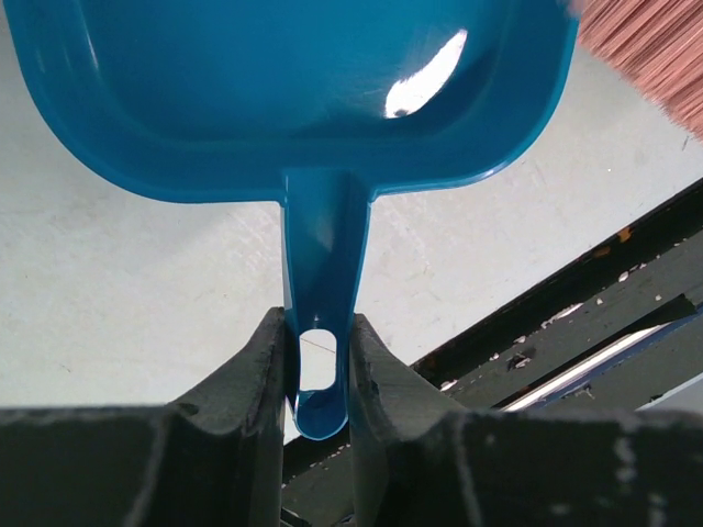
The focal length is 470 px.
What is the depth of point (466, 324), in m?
0.251
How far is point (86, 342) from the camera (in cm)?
21.1
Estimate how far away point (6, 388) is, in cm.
21.6
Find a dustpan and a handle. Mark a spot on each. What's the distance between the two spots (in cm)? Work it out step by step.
Dustpan: pixel (308, 104), depth ≈ 12.2 cm
Handle: pixel (327, 202), depth ≈ 11.5 cm
Offset in the image plane ≈ 2.7 cm
Depth offset = 12.2 - 11.5 = 0.7 cm
Total distance = √(offset in the image plane² + depth offset²) = √(2.7² + 0.7²) = 2.8 cm
